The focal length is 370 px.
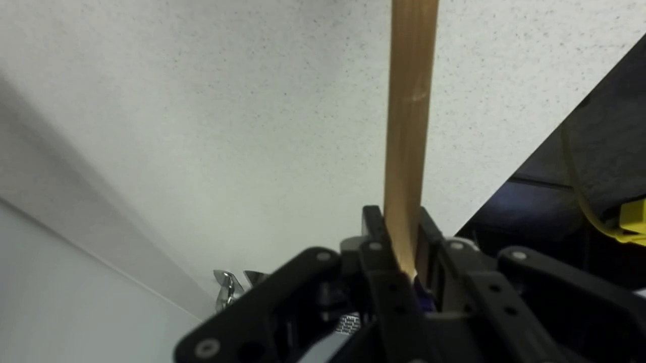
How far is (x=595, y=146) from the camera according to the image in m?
1.395

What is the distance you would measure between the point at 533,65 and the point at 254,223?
494mm

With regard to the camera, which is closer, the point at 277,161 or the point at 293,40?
the point at 293,40

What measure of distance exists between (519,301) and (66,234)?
731mm

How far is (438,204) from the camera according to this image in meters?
0.453

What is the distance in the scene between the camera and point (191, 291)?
111.6cm

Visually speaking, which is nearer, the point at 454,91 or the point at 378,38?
the point at 378,38

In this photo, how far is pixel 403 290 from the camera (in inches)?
3.82

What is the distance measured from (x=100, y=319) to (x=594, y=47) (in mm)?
904

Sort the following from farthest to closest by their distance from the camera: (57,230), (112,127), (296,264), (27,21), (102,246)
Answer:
1. (102,246)
2. (57,230)
3. (112,127)
4. (27,21)
5. (296,264)

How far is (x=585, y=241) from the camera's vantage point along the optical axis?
1.709 meters

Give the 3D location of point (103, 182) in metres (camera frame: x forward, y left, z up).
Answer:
(0.612, 0.365, -0.002)

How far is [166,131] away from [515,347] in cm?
44.2

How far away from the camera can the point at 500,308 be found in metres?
0.090

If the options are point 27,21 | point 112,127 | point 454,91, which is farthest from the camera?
point 112,127

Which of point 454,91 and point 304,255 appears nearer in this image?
point 304,255

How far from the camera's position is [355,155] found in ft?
1.349

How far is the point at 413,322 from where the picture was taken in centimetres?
8.5

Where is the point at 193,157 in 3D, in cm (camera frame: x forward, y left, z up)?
(48.6, 17.2, 3.2)

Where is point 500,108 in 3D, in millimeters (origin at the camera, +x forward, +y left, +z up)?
(306, -146, 61)

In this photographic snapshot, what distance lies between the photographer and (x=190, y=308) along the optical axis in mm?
1132

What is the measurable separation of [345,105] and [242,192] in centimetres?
26.4

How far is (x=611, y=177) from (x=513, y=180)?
15.11 inches
